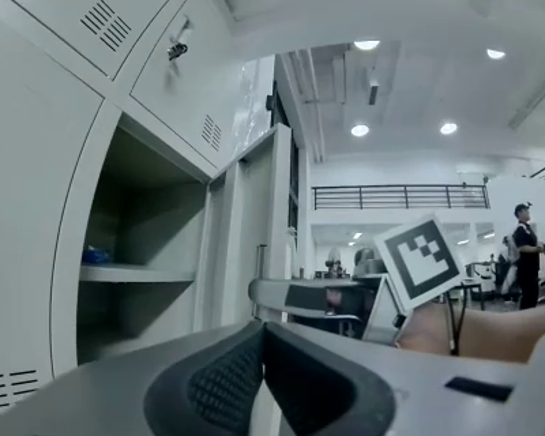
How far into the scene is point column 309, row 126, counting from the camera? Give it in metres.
Around 5.500 metres.
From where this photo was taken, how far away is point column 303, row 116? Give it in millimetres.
Around 4940 millimetres.
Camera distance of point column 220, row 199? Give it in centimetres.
Around 42.4 centimetres.
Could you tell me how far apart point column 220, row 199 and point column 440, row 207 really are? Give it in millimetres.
Around 7147 millimetres.
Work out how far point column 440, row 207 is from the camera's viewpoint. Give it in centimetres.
Around 531.9 centimetres.
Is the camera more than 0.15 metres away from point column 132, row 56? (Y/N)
Y.
